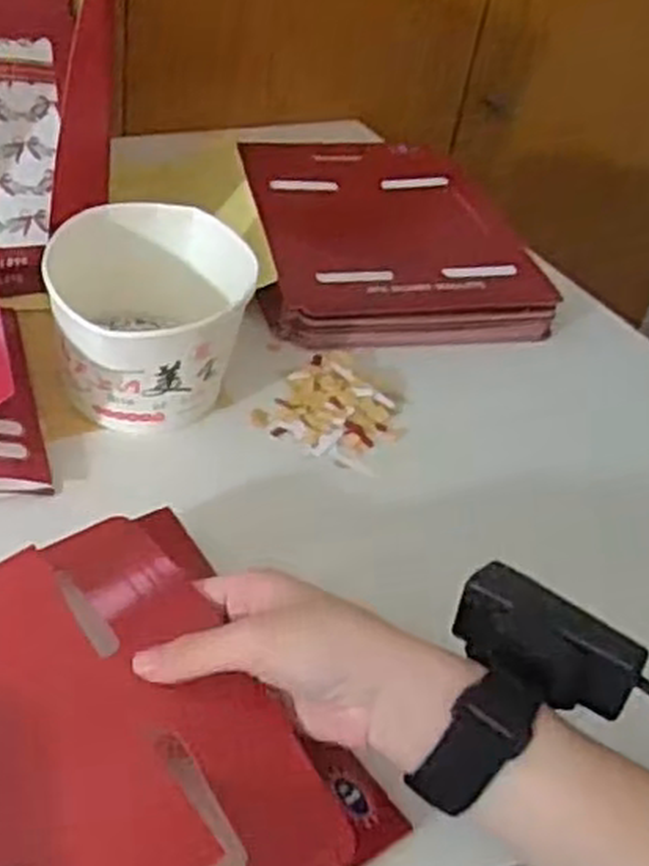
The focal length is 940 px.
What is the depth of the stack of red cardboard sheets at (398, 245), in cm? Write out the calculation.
Edges: (259, 300), (560, 300)
True span ≈ 23.9 cm
Span in pixels = 560 - 259 = 301 px
Depth = focal length × true span / span in pixels = 940 × 23.9 / 301 = 74.6 cm
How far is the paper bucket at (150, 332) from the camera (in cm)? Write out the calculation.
Edges: (146, 202), (146, 433)
True span ≈ 14.4 cm
Span in pixels = 433 - 202 = 231 px
Depth = focal length × true span / span in pixels = 940 × 14.4 / 231 = 58.6 cm
